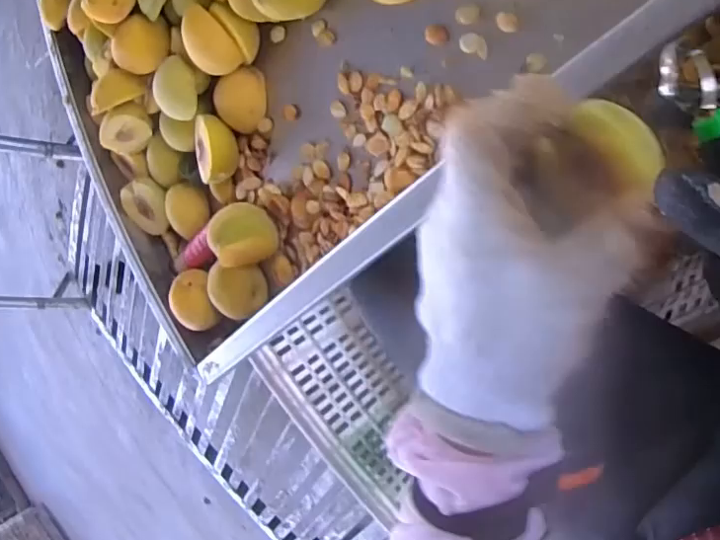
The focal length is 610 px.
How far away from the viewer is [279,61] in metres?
0.473

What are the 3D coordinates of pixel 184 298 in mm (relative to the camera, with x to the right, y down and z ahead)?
(-176, 33, 586)

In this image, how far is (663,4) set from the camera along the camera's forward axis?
0.241 meters

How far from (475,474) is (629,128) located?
0.166 meters

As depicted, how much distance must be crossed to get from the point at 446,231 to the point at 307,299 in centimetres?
22.7

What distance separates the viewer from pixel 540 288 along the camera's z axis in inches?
9.23

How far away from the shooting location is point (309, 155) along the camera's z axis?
0.478 metres

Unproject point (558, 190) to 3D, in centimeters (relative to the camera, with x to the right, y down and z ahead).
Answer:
(8.8, -3.5, 26.0)

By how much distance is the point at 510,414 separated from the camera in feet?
0.822

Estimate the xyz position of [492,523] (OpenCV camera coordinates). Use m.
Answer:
(0.057, 0.131, 0.289)

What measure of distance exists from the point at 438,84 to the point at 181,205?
0.312m

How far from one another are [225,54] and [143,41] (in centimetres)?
10.0

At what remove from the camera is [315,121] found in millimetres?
468

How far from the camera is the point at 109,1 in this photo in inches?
18.31

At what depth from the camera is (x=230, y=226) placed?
496mm

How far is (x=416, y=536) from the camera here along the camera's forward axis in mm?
299
